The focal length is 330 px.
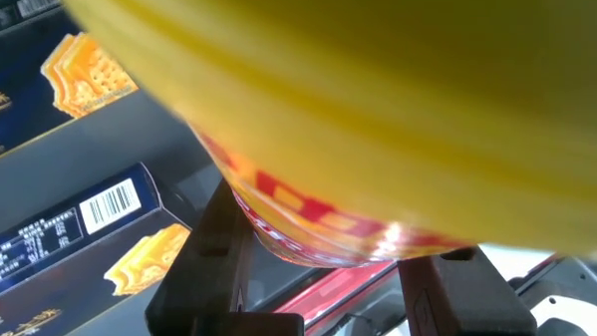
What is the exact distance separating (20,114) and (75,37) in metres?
0.09

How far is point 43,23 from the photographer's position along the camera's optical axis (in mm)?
239

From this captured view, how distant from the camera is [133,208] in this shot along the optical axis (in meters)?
0.17

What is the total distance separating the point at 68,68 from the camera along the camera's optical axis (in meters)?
0.27

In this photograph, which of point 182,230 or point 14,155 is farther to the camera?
point 14,155

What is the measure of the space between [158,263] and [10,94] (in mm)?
195

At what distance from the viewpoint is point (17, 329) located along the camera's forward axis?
0.19m

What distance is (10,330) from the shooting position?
18.7 centimetres

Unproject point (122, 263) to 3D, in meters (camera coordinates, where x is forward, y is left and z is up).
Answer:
(0.194, 0.108, -0.058)

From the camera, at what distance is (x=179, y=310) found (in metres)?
0.07

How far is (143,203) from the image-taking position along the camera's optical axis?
0.17 metres

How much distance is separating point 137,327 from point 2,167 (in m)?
0.20

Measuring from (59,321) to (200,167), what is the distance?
149mm

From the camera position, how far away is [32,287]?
0.16 metres

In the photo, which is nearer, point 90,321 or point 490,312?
point 490,312

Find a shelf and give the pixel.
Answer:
[100, 140]

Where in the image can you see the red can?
[304,227]

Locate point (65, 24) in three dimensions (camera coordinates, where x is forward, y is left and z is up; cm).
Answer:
(24.6, 17.9, 11.0)

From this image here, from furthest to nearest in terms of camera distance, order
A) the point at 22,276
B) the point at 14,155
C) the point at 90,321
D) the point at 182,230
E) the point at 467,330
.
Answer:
the point at 14,155 > the point at 90,321 > the point at 182,230 > the point at 22,276 > the point at 467,330
